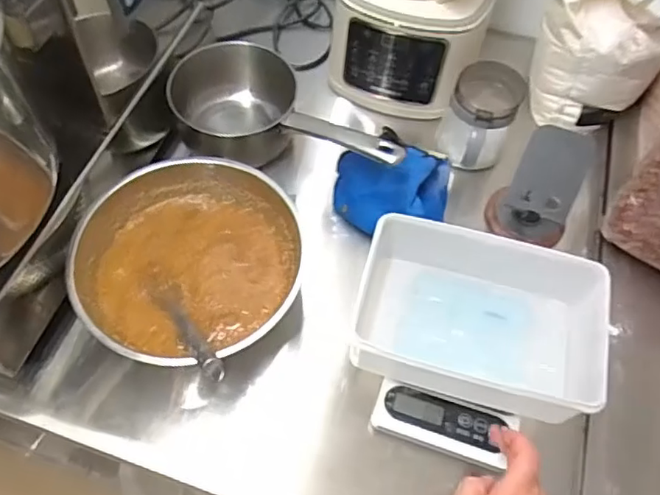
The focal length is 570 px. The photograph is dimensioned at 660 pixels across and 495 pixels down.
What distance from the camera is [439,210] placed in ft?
2.280

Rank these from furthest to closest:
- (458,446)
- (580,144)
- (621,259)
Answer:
(621,259), (580,144), (458,446)

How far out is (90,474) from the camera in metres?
1.266

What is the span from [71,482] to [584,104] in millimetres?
1266

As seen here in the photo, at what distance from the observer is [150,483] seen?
102.9cm

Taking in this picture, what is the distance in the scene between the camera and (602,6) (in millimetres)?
704

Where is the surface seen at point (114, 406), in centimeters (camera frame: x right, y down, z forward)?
(-21.2, 15.6, 55.0)

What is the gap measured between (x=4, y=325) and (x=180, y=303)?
219mm

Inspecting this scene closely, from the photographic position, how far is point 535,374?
582 mm

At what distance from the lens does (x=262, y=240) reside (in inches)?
24.99

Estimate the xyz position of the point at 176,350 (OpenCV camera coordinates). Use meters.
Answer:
(-0.153, 0.102, 0.563)

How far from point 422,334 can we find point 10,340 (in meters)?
0.461

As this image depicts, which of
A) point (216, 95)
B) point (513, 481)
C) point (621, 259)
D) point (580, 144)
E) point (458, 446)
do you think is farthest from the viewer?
point (216, 95)

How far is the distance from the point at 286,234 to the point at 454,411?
0.812 ft

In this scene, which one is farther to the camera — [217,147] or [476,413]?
[217,147]

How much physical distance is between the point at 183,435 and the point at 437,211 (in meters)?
0.381

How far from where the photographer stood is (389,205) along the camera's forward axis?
0.649 metres

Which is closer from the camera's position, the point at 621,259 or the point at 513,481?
the point at 513,481

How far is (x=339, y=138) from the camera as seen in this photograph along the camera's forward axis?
2.117 feet

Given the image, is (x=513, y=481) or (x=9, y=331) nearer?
(x=513, y=481)

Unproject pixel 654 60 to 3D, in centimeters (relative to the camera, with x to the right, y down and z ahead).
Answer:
(38.3, -22.2, 70.9)

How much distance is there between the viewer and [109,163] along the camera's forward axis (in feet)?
2.580

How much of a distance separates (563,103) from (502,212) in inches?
6.94
